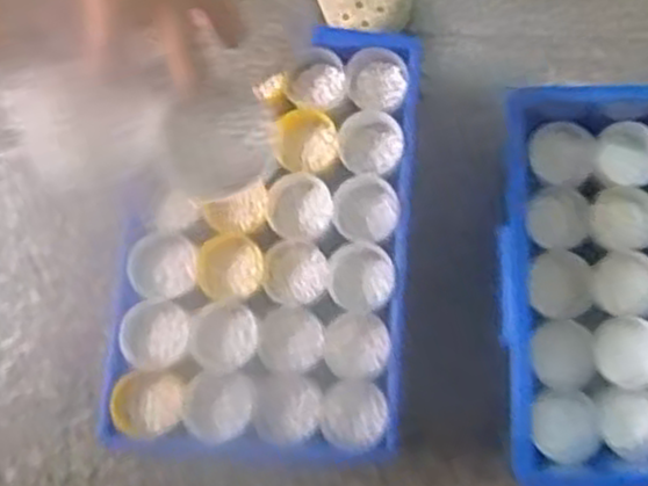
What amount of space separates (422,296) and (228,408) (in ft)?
0.755

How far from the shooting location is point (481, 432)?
903 millimetres

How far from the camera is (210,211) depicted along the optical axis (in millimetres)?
861

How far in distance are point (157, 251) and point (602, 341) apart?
0.423 meters

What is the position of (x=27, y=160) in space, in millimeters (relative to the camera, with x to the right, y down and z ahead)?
(-308, -89, 971)

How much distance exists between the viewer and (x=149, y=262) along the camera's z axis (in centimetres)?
85.5

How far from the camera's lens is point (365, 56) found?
2.761 feet

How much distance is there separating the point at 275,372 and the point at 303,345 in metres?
0.036

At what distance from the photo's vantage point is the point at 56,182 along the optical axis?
3.159 ft

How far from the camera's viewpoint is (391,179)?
842mm

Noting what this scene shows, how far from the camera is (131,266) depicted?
2.788 feet

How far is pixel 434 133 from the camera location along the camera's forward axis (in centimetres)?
93.7

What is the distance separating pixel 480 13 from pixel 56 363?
1.889 feet

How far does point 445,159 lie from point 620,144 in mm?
205

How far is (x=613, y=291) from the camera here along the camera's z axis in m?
0.803

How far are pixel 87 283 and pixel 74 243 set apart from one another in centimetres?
4.5

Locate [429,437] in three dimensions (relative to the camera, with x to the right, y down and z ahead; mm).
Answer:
(108, 196, 899)

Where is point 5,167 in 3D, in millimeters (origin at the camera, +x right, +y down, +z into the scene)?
(-333, -83, 980)
